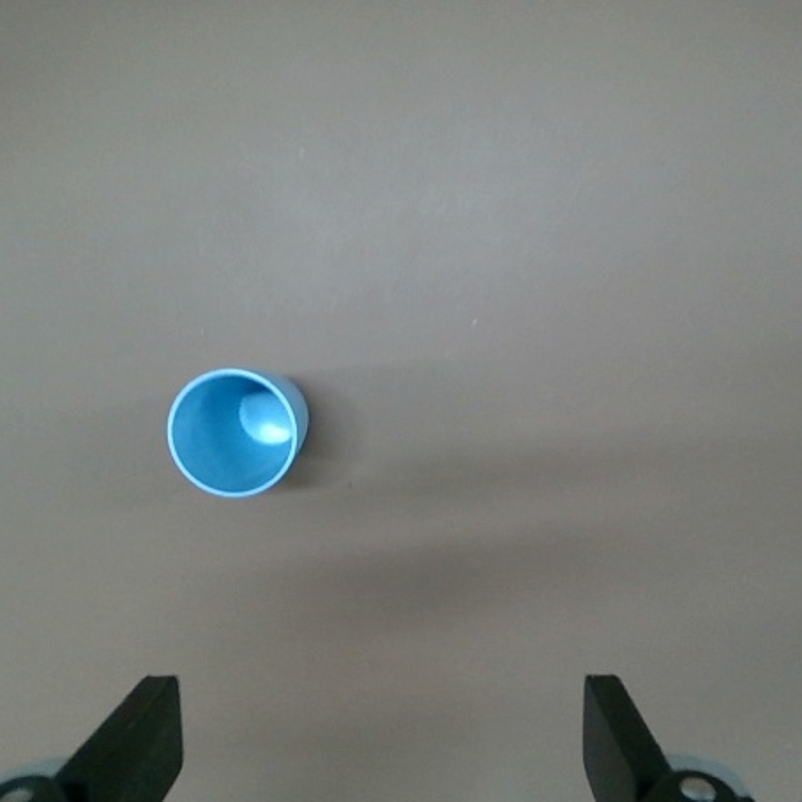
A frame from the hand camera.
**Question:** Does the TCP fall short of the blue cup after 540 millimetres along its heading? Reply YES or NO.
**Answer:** NO

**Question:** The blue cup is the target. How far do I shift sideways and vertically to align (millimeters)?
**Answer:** Left 129 millimetres and up 39 millimetres

